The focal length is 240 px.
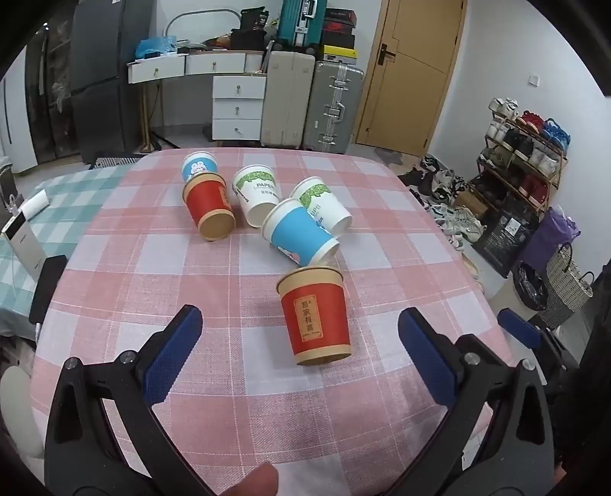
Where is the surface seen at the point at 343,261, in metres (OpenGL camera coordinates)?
(0.063, -0.030, -0.336)

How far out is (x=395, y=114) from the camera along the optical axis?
1999 millimetres

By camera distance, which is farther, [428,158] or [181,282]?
[428,158]

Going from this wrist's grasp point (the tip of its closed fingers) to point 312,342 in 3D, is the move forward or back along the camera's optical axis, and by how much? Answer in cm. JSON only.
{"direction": "forward", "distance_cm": 5.8}

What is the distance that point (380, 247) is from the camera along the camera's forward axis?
37.2cm

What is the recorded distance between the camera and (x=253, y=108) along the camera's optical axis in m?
1.39

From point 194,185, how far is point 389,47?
230.3cm

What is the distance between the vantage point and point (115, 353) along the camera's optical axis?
176 millimetres

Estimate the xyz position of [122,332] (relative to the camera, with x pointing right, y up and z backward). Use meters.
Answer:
(-0.203, -0.105, -0.196)

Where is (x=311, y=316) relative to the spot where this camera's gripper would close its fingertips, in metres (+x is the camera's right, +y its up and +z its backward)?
(0.010, -0.032, -0.069)

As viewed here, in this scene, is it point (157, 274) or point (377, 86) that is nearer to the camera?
point (157, 274)

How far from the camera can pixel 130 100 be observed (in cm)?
118.0

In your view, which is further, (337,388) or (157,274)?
(157,274)

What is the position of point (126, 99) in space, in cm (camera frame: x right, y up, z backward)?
(-127.7, 104.4, -112.8)

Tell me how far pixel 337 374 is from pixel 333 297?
3.40 inches

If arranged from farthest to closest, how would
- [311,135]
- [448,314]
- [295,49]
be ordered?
[311,135]
[295,49]
[448,314]

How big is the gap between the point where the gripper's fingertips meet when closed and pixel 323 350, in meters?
0.08

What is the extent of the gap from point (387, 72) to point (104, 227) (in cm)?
239.7

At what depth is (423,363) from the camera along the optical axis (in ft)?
0.26

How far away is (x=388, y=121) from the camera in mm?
2054

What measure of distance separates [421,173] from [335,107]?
0.85 meters

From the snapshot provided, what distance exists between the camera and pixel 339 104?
4.615ft

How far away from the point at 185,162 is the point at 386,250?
1.258ft

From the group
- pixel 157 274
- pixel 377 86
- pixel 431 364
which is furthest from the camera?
pixel 377 86

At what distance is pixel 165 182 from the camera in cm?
41.4

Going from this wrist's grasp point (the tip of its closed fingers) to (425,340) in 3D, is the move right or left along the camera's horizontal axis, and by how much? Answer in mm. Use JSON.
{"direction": "right", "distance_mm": 53}

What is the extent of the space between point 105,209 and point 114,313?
0.783ft
